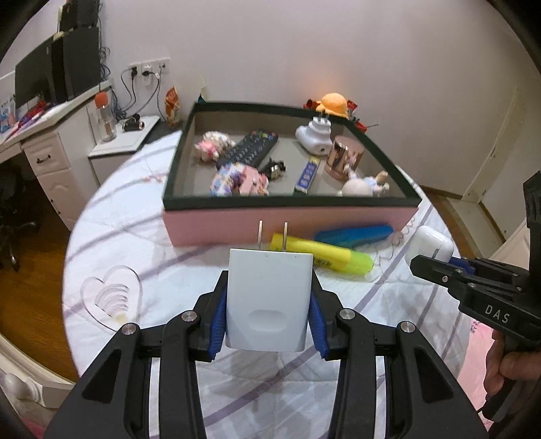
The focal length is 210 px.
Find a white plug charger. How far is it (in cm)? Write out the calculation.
Position in the image: (268, 297)
Endpoints: (227, 284), (311, 289)
Size in pixels = √((311 - 227)² + (289 - 284)²) = 84 px
Real size ≈ 3.8 cm
Depth = focal length × real size / size in pixels = 210 × 3.8 / 84 = 9.5 cm
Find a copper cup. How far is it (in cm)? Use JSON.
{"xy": [344, 156], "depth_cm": 26.4}
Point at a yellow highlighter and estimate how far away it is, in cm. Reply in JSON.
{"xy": [324, 258], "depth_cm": 18.4}
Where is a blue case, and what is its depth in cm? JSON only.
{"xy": [353, 232], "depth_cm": 20.1}
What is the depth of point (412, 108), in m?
1.09
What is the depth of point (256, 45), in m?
0.79
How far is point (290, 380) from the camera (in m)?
0.12
